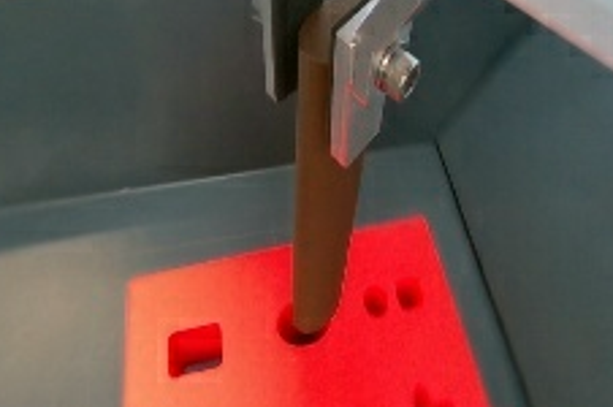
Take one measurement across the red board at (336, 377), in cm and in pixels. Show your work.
Physical size ≈ 23.1 cm
Edge pixels: (126, 377), (478, 377)
Size in the image = 478 - 126 = 352 px
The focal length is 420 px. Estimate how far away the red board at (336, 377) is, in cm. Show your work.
Distance = focal length × physical size / size in the image = 420 × 23.1 / 352 = 27.6 cm
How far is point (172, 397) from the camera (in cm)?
26.8
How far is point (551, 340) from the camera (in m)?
0.31
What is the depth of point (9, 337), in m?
0.33
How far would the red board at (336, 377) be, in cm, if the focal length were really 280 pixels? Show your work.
Distance = focal length × physical size / size in the image = 280 × 23.1 / 352 = 18.4 cm
